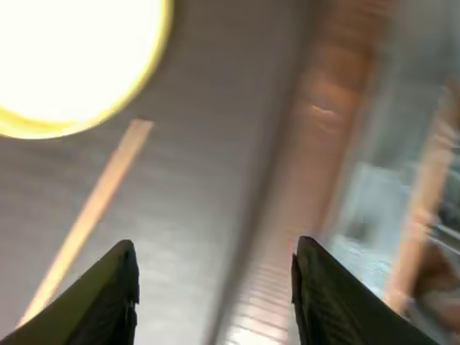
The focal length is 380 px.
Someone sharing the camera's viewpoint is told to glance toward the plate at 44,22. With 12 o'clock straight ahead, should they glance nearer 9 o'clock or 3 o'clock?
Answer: 9 o'clock
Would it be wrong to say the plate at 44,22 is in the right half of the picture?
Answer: yes
